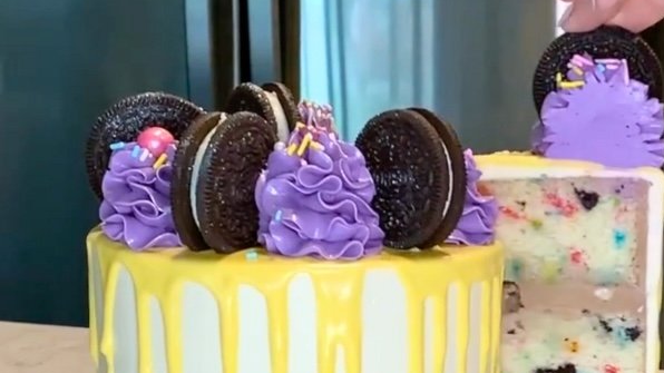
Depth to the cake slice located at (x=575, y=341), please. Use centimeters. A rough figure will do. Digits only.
75
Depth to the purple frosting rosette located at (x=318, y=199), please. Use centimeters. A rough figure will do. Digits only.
57
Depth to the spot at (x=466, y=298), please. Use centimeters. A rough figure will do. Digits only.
59
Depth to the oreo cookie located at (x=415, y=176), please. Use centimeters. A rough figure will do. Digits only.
58
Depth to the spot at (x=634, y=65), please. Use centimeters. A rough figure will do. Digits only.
73
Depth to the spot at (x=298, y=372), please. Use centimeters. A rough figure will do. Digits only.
57
